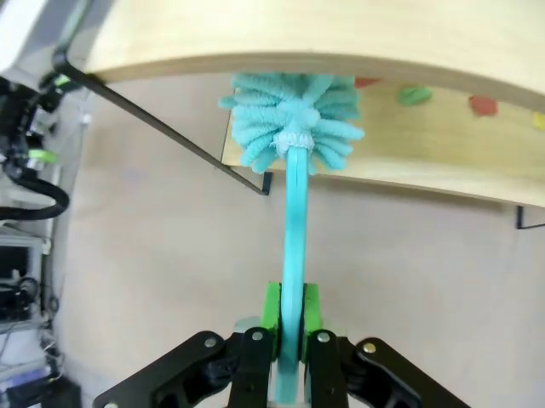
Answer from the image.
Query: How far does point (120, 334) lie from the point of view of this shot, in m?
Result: It's about 0.535 meters away.
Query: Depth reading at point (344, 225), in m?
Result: 0.407 meters, roughly.
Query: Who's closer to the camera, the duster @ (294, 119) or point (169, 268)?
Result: Should be the duster @ (294, 119).
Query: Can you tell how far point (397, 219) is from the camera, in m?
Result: The depth is 0.382 meters.
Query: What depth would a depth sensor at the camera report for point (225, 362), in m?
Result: Roughly 0.099 meters from the viewpoint.
